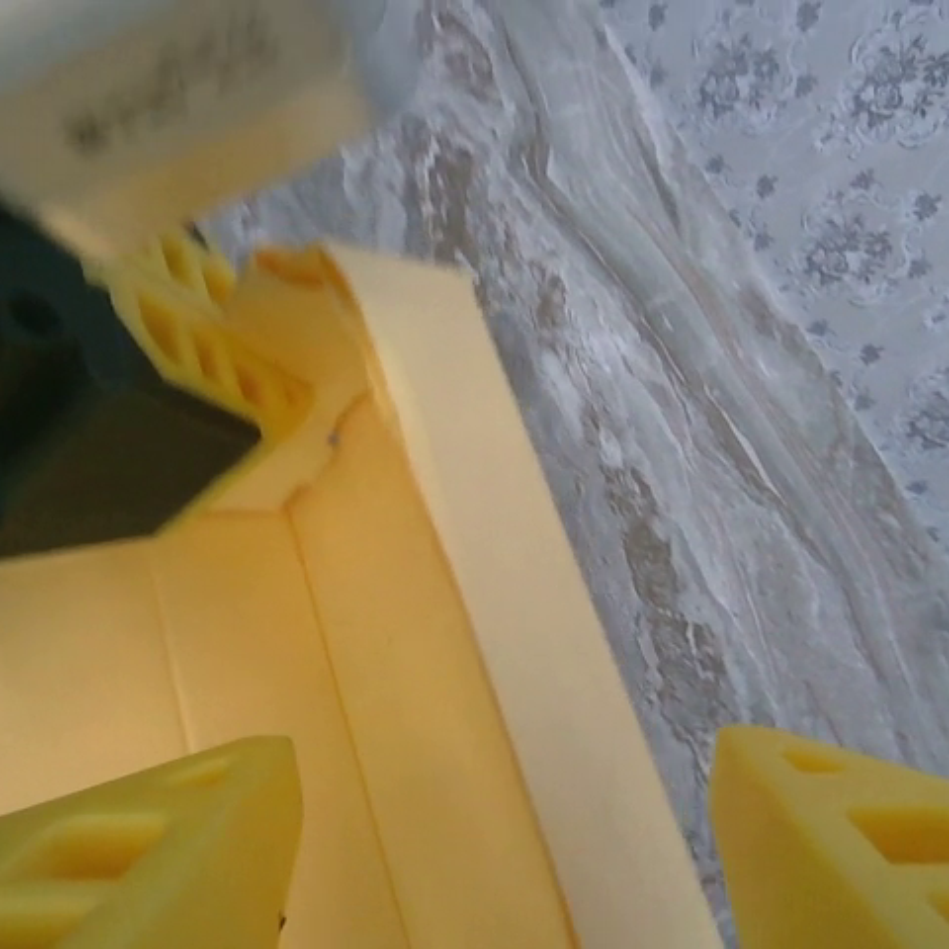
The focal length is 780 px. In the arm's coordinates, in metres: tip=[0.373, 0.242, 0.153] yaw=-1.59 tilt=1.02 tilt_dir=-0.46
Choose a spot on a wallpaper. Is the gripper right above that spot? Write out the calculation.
Wallpaper: pixel (918, 157)
Spot straight below the gripper: (201, 806)
Gap right in the picture ≈ 0.287 m
Gap up in the picture ≈ 0.304 m
Picture right, in the arm's axes = (cos(yaw), sin(yaw)) = (cos(-1.59), sin(-1.59)) = (-0.019, -1.000)
Picture up, in the arm's axes = (-sin(yaw), cos(yaw)) = (1.000, -0.019)
Move = gap right * picture right + gap up * picture up = 0.287 * (-0.019, -1.000) + 0.304 * (1.000, -0.019) = (0.299, -0.293) m
New position = tip + move = (0.373, 0.242) + (0.299, -0.293) = (0.672, -0.051) m
Length of the move = sqrt(0.299^2 + (-0.293)^2) = 0.419 m
Lined up (within 0.02 m)? 0.419 >= 0.02, so no
